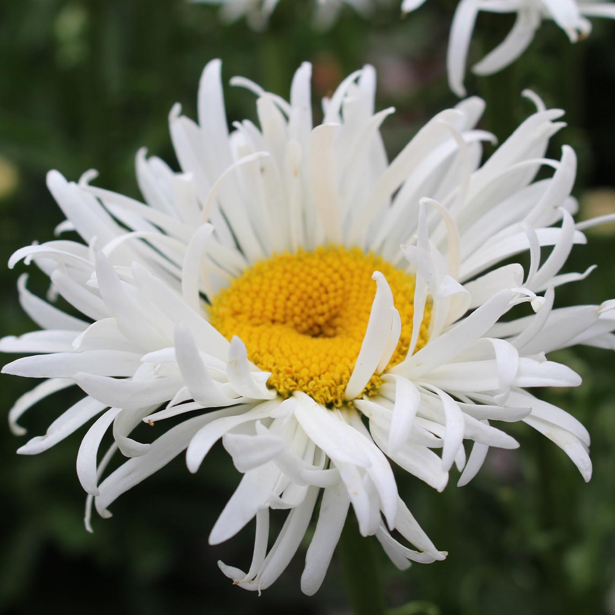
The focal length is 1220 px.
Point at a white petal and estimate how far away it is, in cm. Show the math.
Position in the image: (324, 538)
Edges: (307, 594), (339, 488)
Apparent size = √((339 − 307)² + (594 − 488)²) = 111 px
Physical size ≈ 1.5 cm
Distance = focal length × physical size / apparent size = 1220 × 1.5 / 111 = 16.5 cm
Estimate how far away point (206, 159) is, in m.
0.207
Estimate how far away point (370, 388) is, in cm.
18.2
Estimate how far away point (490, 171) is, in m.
0.197
